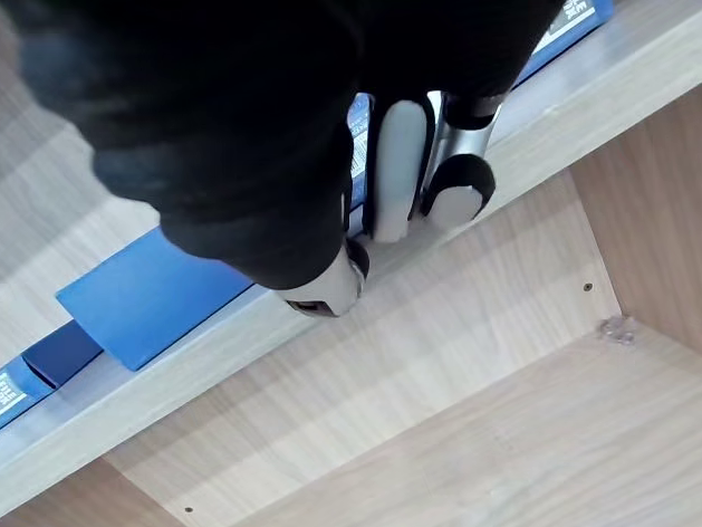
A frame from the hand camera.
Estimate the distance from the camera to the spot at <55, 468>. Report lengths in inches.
6.3 inches.

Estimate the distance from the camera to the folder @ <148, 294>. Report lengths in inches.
5.7 inches.

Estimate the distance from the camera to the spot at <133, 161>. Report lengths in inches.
1.9 inches.

